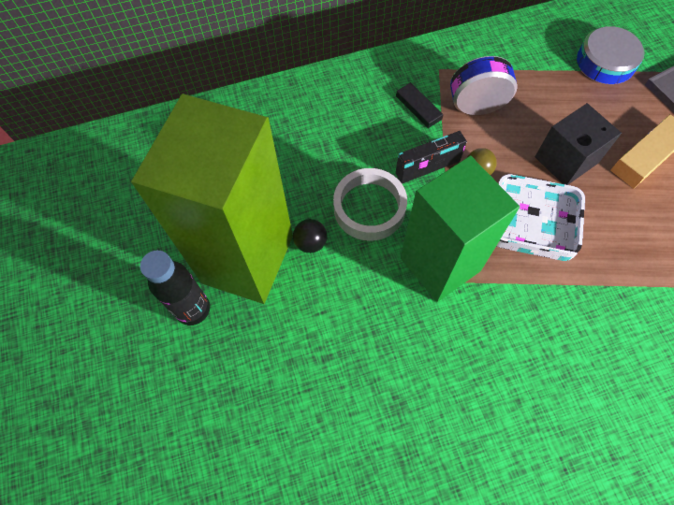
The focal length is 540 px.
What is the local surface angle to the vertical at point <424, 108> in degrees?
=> 90
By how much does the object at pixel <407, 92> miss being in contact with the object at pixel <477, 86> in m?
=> 0.02
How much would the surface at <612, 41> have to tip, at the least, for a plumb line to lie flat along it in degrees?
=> 90
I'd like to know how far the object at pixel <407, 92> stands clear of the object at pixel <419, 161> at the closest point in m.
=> 0.05
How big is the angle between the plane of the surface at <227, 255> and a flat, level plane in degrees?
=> 90
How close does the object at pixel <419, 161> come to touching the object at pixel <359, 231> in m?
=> 0.01
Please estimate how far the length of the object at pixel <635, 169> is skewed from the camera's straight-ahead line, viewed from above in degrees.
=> 51
